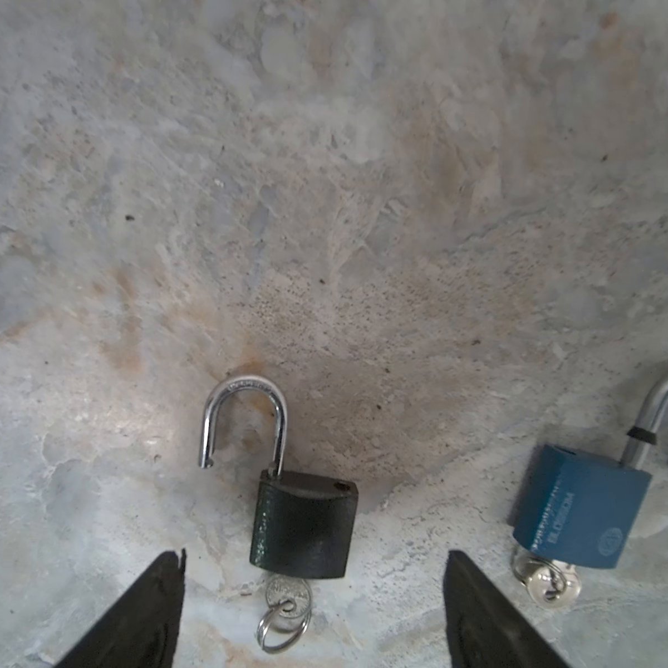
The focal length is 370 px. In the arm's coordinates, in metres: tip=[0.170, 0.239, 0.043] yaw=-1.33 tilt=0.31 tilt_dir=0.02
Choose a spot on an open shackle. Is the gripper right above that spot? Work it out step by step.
Open shackle: at (246, 416)
Going straight down, the gripper lands at: (295, 522)
Error right in the image: about -0.015 m
Error up in the image: about 0.027 m
Image right, in the arm's axes = (cos(yaw), sin(yaw)) = (cos(-1.33), sin(-1.33)) = (0.238, -0.971)
Image up, in the arm's axes = (-sin(yaw), cos(yaw)) = (0.971, 0.238)
Move = error right * image right + error up * image up = -0.015 * (0.238, -0.971) + 0.027 * (0.971, 0.238) = (0.023, 0.021) m
Target = tip + move = (0.170, 0.239) + (0.023, 0.021) = (0.193, 0.260) m
Distance to move = sqrt(0.023^2 + 0.021^2) = 0.031 m
Lined up (within 0.02 m)? 0.031 >= 0.02, so no
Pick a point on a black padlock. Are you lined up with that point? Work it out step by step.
Black padlock: at (304, 526)
Going straight down, the gripper lands at: (295, 522)
Error right in the image: about 0.003 m
Error up in the image: about -0.002 m
Image right, in the arm's axes = (cos(yaw), sin(yaw)) = (cos(-1.33), sin(-1.33)) = (0.238, -0.971)
Image up, in the arm's axes = (-sin(yaw), cos(yaw)) = (0.971, 0.238)
Move = error right * image right + error up * image up = 0.003 * (0.238, -0.971) + (-0.002) * (0.971, 0.238) = (-0.001, -0.003) m
Target = tip + move = (0.170, 0.239) + (-0.001, -0.003) = (0.169, 0.236) m
Distance to move = sqrt((-0.001)^2 + (-0.003)^2) = 0.003 m
Lined up (within 0.02 m)? 0.003 < 0.02, so yes
